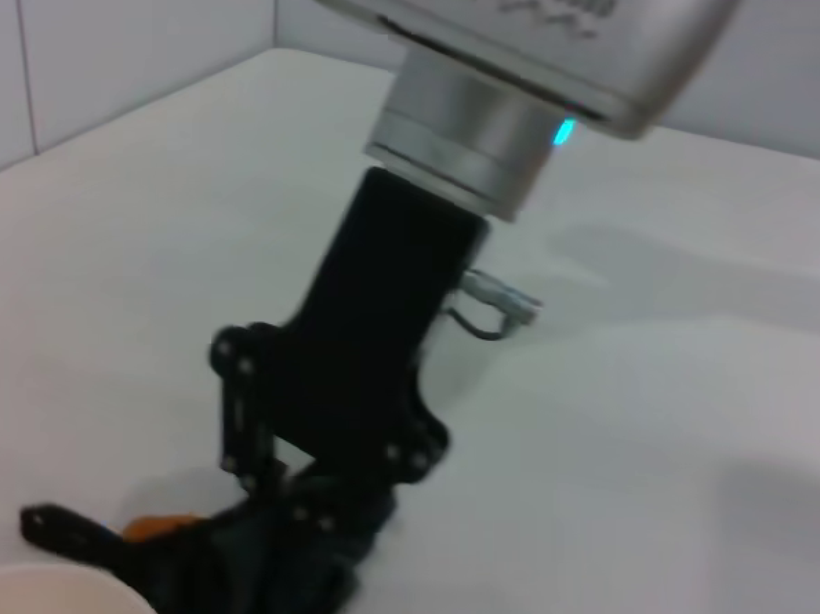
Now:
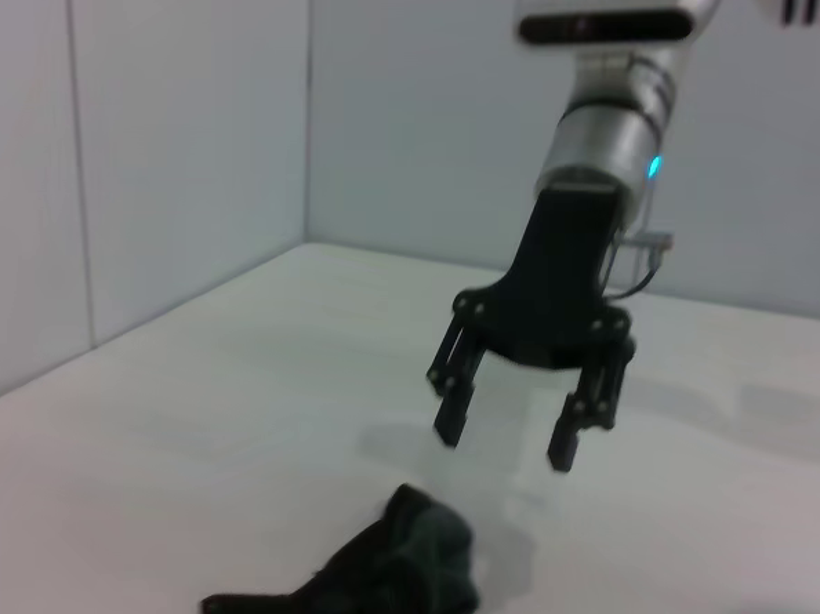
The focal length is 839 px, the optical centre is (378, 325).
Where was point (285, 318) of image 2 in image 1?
[249, 132]
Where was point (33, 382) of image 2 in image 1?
out of view
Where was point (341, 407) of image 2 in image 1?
[310, 234]
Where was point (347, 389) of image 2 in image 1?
[317, 215]
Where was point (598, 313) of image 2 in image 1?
moved
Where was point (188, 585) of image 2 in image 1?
[140, 419]
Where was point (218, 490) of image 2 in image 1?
[174, 318]
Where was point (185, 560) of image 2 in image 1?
[137, 392]
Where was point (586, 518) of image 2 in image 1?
[566, 362]
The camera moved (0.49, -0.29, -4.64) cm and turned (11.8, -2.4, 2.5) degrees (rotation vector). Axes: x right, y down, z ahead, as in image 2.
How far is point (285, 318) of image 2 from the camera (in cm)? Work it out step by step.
Same point in image 1: (249, 132)
Lens distortion: small
With the camera's turn undone = (249, 132) rotated by (-11.8, 2.4, -2.5) degrees = (283, 313)
Parallax in y = 313 - 318 = -5 px, too small to triangulate
Depth by eye ≈ 77.6 cm
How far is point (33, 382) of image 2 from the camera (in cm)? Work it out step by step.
Same point in image 1: out of view, so can't triangulate
Depth by eye ≈ 62.7 cm
